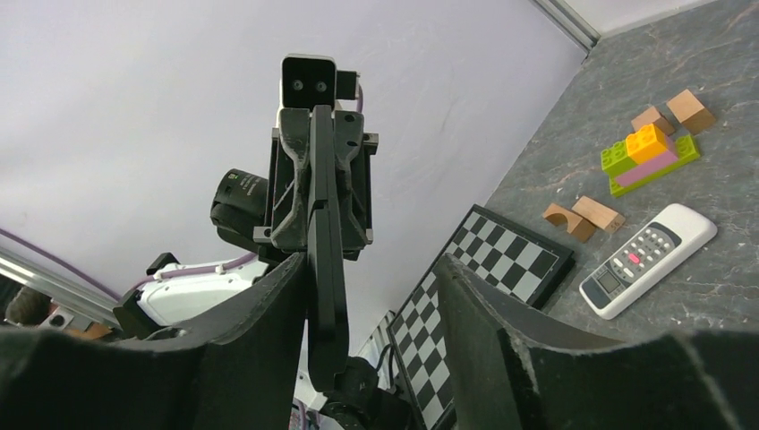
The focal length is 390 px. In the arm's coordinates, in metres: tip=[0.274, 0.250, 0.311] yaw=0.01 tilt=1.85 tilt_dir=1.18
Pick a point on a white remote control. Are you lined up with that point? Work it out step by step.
White remote control: at (678, 232)
Where the gripper would land if it went straight down: (373, 259)
Error right in the image ≈ 0.103 m
Error up in the image ≈ 0.200 m
Image right, in the arm's axes = (cos(yaw), sin(yaw)) = (cos(0.01), sin(0.01)) = (1.000, 0.010)
Image up, in the arm's axes = (-sin(yaw), cos(yaw)) = (-0.010, 1.000)
Move = error right × image right + error up × image up = 0.103 × (1.000, 0.010) + 0.200 × (-0.010, 1.000) = (0.101, 0.201) m
Goal = tip + move = (0.274, 0.250) + (0.101, 0.201) = (0.375, 0.451) m
Distance to move = √(0.101² + 0.201²) = 0.225 m
Lined up (within 0.02 m)? 0.225 ≥ 0.02, so no
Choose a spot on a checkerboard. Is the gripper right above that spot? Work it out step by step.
Checkerboard: at (523, 263)
Where the gripper would land if it went straight down: (373, 259)
Error right in the image ≈ -0.040 m, ignoring height (the point only appears right of the landing spot because of the viewpoint)
Error up in the image ≈ 0.334 m
Image right, in the arm's axes = (cos(yaw), sin(yaw)) = (cos(0.01), sin(0.01)) = (1.000, 0.010)
Image up, in the arm's axes = (-sin(yaw), cos(yaw)) = (-0.010, 1.000)
Move = error right × image right + error up × image up = -0.040 × (1.000, 0.010) + 0.334 × (-0.010, 1.000) = (-0.043, 0.334) m
Goal = tip + move = (0.274, 0.250) + (-0.043, 0.334) = (0.231, 0.584) m
Distance to move = √((-0.043)² + 0.334²) = 0.337 m
Lined up (within 0.02 m)? 0.337 ≥ 0.02, so no
